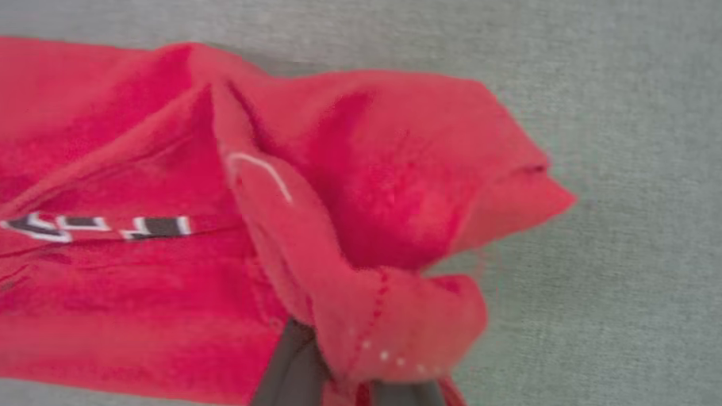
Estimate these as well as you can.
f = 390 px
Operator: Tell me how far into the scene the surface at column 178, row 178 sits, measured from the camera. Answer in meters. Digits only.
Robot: 0.143
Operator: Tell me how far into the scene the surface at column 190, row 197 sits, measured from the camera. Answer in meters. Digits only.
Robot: 0.143
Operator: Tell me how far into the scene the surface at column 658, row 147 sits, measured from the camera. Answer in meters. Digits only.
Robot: 0.151
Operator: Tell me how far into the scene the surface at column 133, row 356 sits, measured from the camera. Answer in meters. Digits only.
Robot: 0.150
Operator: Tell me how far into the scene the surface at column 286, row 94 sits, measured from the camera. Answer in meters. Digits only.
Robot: 0.132
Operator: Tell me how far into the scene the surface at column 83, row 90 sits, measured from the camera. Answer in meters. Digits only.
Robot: 0.145
